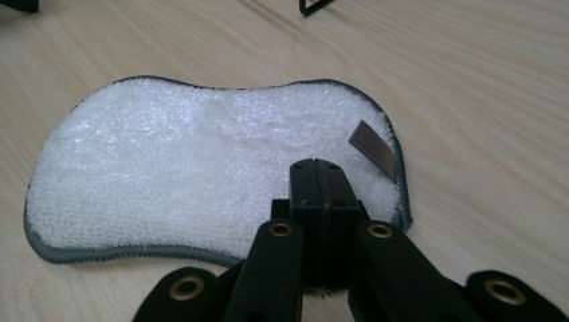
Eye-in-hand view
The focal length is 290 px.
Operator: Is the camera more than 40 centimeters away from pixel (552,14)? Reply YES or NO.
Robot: NO
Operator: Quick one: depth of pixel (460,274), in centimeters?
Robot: Roughly 11.2 centimeters.
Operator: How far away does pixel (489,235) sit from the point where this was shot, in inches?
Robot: It's 4.7 inches away.
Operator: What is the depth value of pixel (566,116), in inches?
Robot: Its depth is about 5.6 inches.
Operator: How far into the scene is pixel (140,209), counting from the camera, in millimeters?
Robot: 128 millimeters or so.
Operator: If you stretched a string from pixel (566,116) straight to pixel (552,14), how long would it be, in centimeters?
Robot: Roughly 8.2 centimeters.
